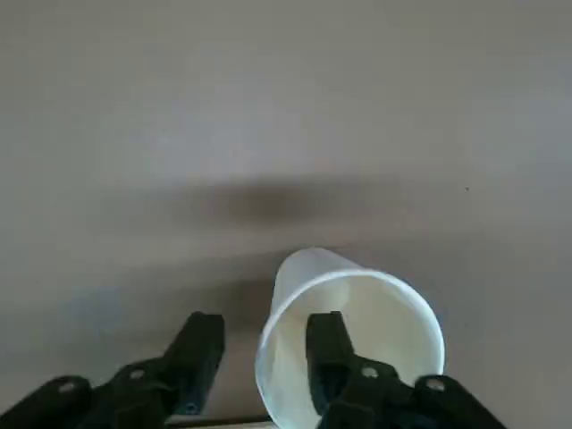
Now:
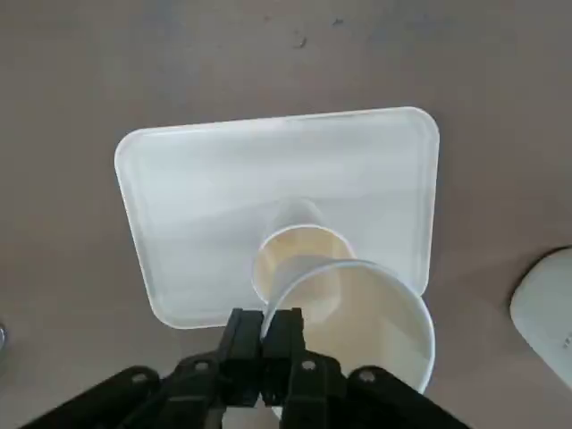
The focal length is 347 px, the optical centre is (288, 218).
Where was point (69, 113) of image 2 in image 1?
out of view
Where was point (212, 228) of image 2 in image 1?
out of view
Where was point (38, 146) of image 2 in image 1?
out of view
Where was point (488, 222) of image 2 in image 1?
out of view
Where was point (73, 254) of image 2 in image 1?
out of view
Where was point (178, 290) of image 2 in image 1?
out of view
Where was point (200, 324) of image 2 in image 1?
out of view
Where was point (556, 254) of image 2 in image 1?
out of view
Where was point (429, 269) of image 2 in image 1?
out of view
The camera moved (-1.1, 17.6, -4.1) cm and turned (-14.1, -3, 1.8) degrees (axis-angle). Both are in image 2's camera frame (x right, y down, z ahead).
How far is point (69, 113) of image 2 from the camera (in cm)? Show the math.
Same point in image 1: out of view, so can't triangulate
Depth ≈ 31.1 cm
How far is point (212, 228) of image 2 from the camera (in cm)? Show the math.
Same point in image 1: out of view, so can't triangulate
Depth ≈ 35.3 cm
